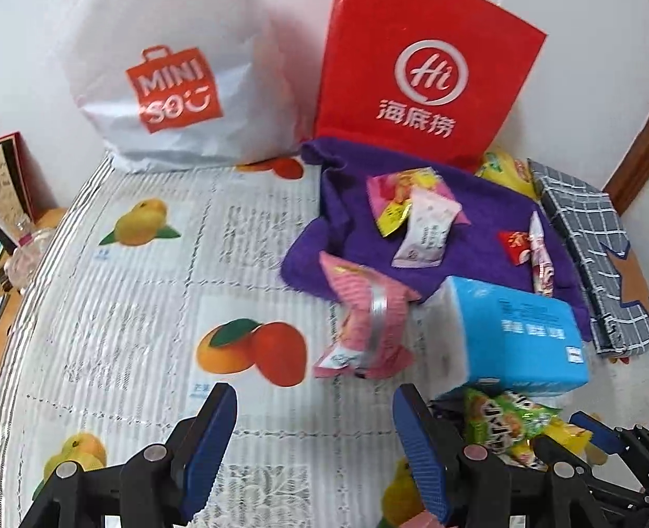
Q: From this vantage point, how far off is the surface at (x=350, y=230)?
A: Around 32.2 cm.
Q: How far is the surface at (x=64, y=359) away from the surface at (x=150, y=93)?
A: Around 26.5 cm.
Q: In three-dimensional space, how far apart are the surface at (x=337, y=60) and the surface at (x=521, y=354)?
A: Around 33.1 cm.
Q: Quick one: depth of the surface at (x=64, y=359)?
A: Around 18.7 cm.
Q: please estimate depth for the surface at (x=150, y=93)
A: Around 26.4 cm.
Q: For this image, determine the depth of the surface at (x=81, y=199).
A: Around 29.8 cm.
